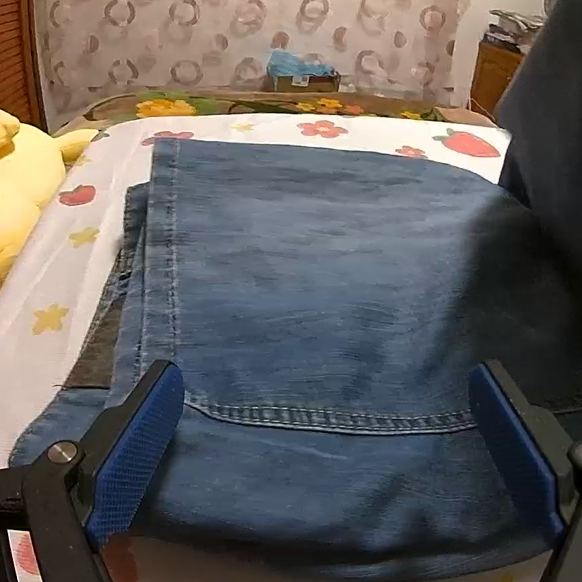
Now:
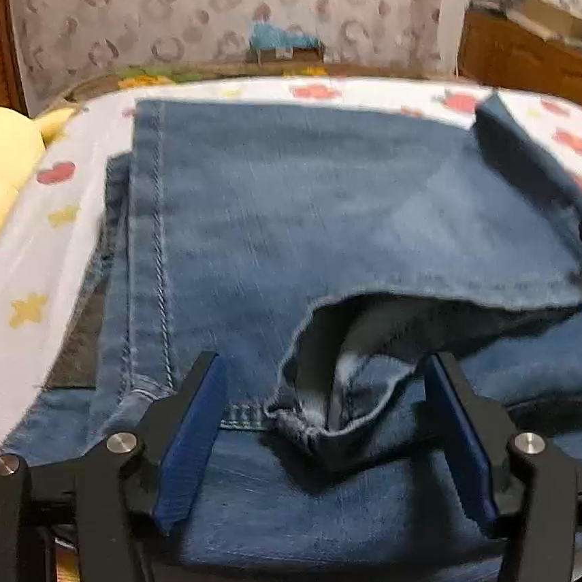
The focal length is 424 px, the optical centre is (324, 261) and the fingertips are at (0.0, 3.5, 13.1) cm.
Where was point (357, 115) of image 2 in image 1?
[354, 157]
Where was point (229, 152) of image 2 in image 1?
[237, 190]
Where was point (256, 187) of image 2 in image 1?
[259, 223]
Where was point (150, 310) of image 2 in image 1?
[161, 325]
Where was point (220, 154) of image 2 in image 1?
[228, 191]
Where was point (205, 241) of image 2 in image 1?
[211, 269]
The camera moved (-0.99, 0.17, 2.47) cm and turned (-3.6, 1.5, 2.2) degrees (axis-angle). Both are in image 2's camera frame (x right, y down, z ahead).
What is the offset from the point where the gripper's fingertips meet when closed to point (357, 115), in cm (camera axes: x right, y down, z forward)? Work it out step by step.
Same point in image 1: (354, 157)
Lens distortion: small
Without the rotation = (354, 157) rotated by (3.6, -1.5, -2.2) degrees = (339, 128)
Parallax in x = 339 - 357 = -18 px
Pixels from centre = 339 - 324 = 15 px
Depth = (focal length · move right - pixels from centre · move ahead) / parallax = (424 · (-0.99) - 15 · 2.47) / (-18) = (-419.76 - 37.05) / (-18) = -456.81 / (-18) = 25.4 cm
Right of the camera ≈ 2.0 cm
Down from the camera ≈ -9.2 cm
Offset = (right, down, depth) - fingertips = (2.0, -9.2, 25.4) - (0.0, 3.5, 13.1) = (2.0, -12.7, 12.3) cm
Between the fingers? no
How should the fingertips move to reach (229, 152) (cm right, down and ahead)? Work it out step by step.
Same point in image 1: (237, 190)
Lens distortion: too large to triangulate
Estimated depth ≈ 20.9 cm
Right of the camera ≈ -4.9 cm
Down from the camera ≈ -5.6 cm
Offset = (right, down, depth) - fingertips = (-4.9, -5.6, 20.9) - (0.0, 3.5, 13.1) = (-4.9, -9.1, 7.8) cm
Between the fingers? no
